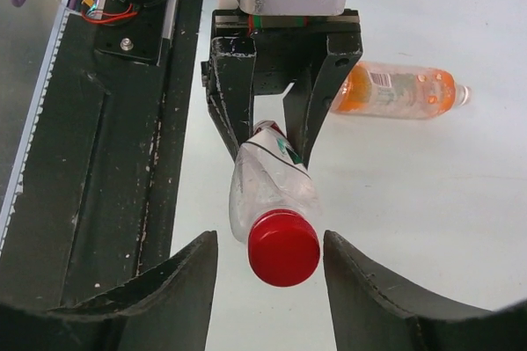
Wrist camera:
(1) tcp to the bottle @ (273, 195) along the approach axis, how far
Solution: Roughly 39 mm ahead of the tips.
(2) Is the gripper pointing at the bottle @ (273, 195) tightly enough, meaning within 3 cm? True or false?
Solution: True.
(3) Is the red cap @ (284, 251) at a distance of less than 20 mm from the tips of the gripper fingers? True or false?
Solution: True.
